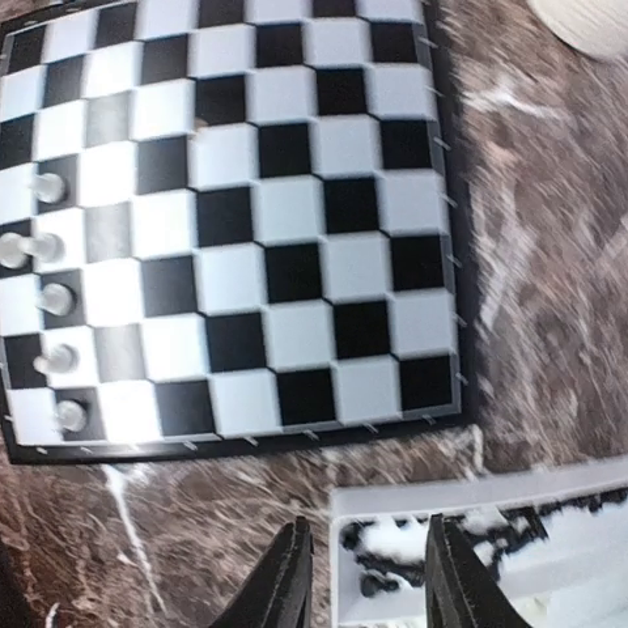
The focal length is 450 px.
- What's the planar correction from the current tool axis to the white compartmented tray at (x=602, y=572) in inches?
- Right by 6.6 in, then down by 7.4 in.
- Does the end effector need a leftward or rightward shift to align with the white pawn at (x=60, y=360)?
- Left.
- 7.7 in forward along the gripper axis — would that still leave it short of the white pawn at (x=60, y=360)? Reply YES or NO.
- NO.
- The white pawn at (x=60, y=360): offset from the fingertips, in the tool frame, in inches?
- Left by 6.5 in, then down by 0.9 in, then forward by 4.3 in.
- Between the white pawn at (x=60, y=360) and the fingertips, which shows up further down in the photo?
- The fingertips.
